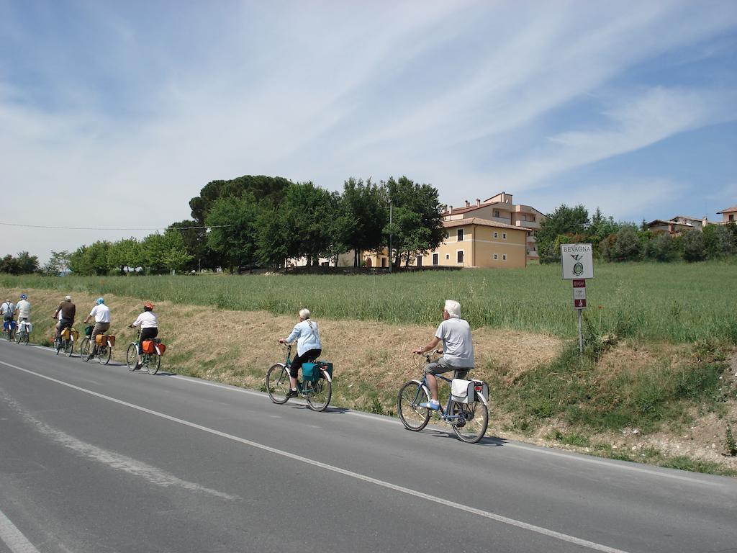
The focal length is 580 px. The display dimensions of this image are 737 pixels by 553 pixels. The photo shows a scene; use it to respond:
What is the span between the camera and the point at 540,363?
38.3 feet

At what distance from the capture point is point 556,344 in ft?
41.4

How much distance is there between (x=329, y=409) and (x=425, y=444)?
3.53 metres

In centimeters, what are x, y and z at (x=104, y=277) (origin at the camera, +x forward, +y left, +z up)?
(5556, 2547, -10)

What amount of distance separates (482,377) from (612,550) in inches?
290

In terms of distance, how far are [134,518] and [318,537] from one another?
1.66 meters

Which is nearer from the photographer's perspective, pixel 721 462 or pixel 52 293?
pixel 721 462

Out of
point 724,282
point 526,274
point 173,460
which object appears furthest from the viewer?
point 526,274

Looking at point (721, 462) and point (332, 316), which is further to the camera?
point (332, 316)

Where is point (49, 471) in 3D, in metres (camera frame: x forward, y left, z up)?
(6.35, 3.51, -2.14)

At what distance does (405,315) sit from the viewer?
1875 centimetres

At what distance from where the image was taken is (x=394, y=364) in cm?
1389

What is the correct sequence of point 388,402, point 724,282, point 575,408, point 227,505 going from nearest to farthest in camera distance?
1. point 227,505
2. point 575,408
3. point 388,402
4. point 724,282

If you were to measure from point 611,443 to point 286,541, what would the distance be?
6.45 metres

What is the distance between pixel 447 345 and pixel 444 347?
0.10 metres

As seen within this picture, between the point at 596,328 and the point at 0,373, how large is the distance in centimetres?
1476

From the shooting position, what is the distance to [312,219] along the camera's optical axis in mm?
77938

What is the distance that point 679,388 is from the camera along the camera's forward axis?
9594mm

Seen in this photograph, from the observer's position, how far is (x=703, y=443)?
8.55 m

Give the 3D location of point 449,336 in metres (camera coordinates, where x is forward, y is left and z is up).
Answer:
(8.84, -1.24, -0.92)

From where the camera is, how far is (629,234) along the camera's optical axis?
7694 cm

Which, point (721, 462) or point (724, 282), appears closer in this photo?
point (721, 462)

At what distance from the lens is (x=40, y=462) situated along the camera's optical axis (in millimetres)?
6691
